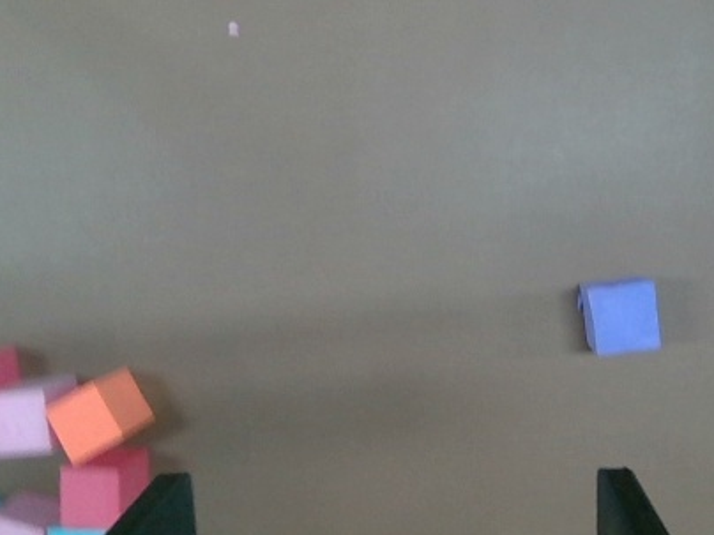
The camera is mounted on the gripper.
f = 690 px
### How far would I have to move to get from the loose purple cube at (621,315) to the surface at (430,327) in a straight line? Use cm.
19 centimeters

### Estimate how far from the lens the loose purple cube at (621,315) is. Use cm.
60 centimeters

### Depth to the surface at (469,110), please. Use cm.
66 centimeters

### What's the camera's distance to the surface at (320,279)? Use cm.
71 centimeters

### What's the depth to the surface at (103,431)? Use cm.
70 centimeters

